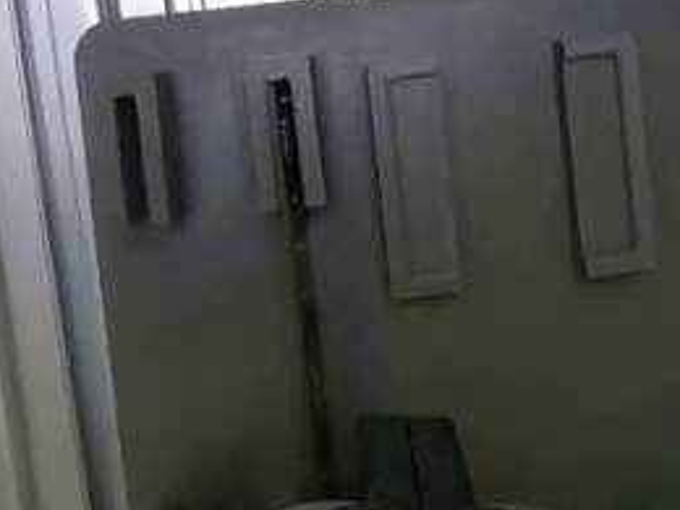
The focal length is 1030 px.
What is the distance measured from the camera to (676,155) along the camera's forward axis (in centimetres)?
25.9

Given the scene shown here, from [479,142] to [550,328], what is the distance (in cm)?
5.0

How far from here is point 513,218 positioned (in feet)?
0.854

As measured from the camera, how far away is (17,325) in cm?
27.1

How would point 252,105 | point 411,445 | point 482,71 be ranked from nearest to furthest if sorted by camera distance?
point 411,445, point 252,105, point 482,71

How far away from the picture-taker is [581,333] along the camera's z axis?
10.44 inches

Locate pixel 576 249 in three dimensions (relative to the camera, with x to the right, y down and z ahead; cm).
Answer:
(5.9, -0.2, 26.1)

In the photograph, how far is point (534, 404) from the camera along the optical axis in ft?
0.880

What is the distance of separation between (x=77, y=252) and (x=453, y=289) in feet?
0.321

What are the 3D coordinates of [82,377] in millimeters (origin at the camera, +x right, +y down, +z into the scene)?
(-68, 32, 275)

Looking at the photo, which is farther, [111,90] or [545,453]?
[545,453]

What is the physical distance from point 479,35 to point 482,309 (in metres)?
0.069

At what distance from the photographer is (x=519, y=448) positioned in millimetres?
270

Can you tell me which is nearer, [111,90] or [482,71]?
[111,90]

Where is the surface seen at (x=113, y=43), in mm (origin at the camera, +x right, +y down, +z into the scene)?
(-57, -53, 255)

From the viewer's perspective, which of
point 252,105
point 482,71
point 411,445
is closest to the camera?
point 411,445

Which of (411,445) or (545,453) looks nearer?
(411,445)

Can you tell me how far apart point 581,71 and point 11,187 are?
0.147m

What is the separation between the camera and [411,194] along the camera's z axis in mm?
251

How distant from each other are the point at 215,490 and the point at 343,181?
0.280 feet

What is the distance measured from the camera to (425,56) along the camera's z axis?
0.826ft

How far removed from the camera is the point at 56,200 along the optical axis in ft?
0.877

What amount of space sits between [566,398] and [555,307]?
0.024 m
